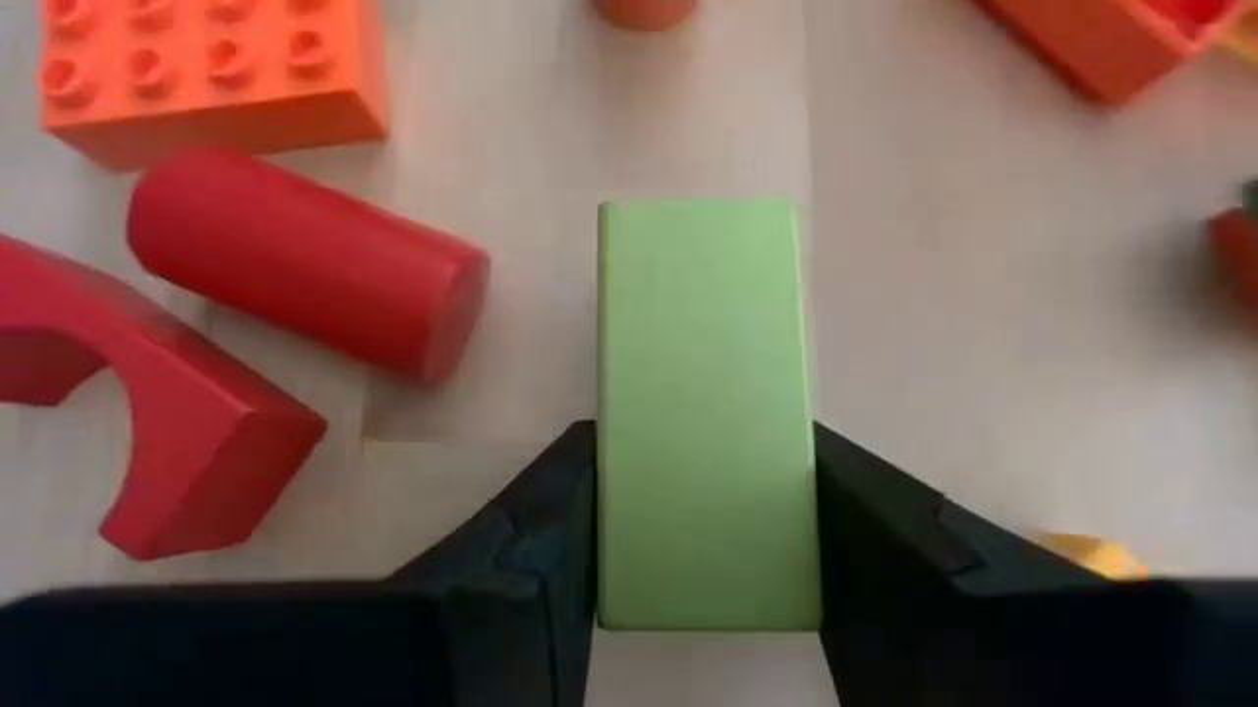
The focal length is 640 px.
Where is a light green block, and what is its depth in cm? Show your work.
Pixel: (710, 566)
Edges: (701, 201), (710, 629)
Span in the image = sqrt((710 - 701)^2 + (629 - 201)^2) = 428 px
Physical span ≈ 6.0 cm
Distance from the camera = focal length * physical span / span in the image = 640 * 6.0 / 428 = 9.0 cm
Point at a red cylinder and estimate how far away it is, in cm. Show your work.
Pixel: (364, 281)
Edges: (278, 325), (330, 191)
Span in the image = sqrt((330 - 278)^2 + (325 - 191)^2) = 144 px
Physical span ≈ 2.6 cm
Distance from the camera = focal length * physical span / span in the image = 640 * 2.6 / 144 = 11.6 cm
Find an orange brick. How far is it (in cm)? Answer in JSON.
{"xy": [171, 75], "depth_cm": 12.6}
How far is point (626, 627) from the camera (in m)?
0.082
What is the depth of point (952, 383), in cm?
13.5
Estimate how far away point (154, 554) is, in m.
0.103
